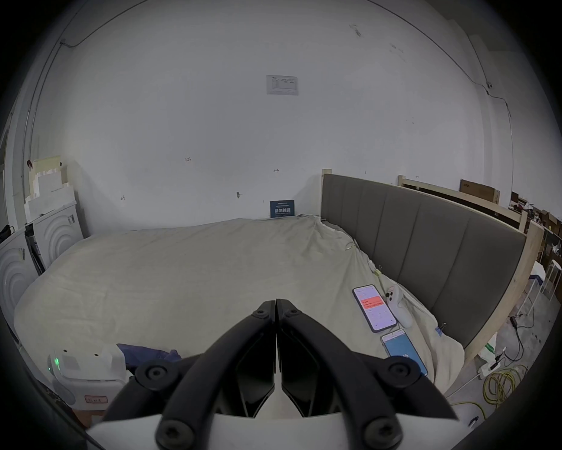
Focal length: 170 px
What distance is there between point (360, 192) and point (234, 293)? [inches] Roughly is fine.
About 25 in

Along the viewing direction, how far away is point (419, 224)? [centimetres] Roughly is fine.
About 39 cm

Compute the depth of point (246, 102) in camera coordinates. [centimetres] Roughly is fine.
About 96 cm

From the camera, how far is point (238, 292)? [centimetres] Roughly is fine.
About 50 cm

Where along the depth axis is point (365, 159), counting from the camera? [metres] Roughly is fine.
About 1.23 m

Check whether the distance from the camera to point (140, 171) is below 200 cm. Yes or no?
Yes

